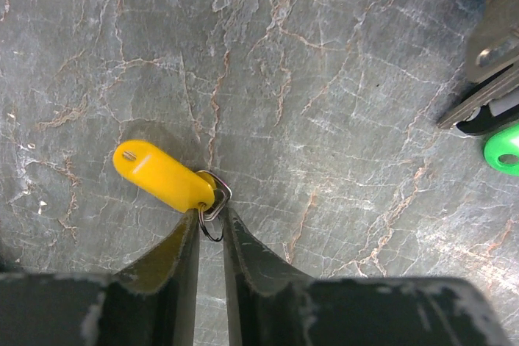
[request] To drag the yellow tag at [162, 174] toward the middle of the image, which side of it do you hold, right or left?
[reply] right
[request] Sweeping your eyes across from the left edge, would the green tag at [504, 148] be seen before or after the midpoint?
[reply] after
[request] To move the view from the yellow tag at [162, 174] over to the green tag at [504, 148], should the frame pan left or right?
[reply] right
